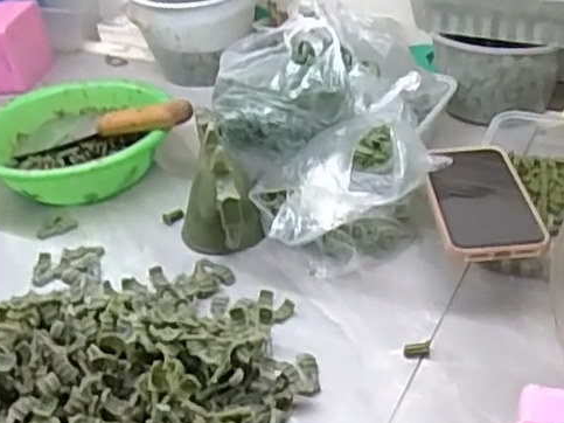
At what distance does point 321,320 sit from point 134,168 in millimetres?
271

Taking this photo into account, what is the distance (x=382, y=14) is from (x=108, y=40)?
0.41 m

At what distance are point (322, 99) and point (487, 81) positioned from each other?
224 mm

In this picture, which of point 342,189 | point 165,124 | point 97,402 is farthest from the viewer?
point 165,124

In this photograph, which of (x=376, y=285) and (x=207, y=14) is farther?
(x=207, y=14)

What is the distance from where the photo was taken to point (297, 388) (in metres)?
0.51

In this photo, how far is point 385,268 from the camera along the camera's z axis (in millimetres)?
626

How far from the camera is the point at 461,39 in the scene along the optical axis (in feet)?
2.69

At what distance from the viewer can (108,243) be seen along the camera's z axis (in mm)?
690

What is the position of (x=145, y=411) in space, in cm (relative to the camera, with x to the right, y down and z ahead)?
(-8.9, 13.1, 48.5)

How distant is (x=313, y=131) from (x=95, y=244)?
22.6 cm

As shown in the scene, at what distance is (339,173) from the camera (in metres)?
0.58

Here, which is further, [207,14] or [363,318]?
[207,14]

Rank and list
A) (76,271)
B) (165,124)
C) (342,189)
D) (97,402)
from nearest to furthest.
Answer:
(97,402)
(342,189)
(76,271)
(165,124)

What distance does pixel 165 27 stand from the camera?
2.968 ft

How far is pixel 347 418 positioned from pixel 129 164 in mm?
358

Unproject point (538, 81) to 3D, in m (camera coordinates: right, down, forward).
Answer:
(0.277, -0.141, 0.774)

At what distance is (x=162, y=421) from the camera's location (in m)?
0.48

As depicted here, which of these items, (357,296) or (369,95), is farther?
(369,95)

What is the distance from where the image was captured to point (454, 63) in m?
0.82

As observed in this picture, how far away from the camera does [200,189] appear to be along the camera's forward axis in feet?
2.11

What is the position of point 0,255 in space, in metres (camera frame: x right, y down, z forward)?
(-0.263, 0.041, 0.706)

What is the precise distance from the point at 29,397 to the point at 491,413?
1.024 feet
